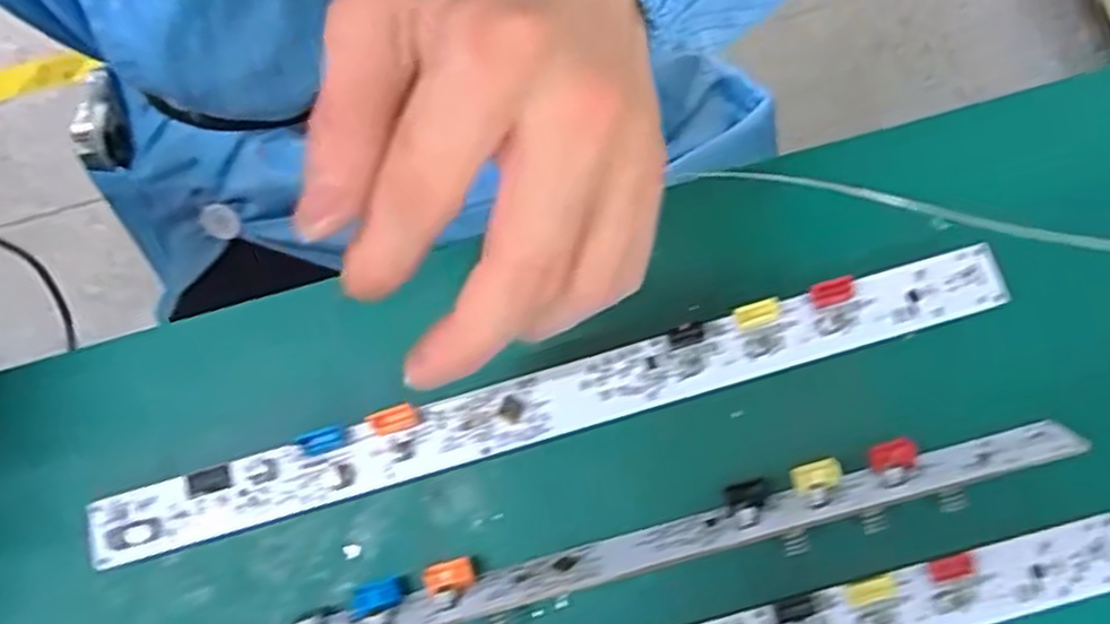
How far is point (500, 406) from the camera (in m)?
0.249
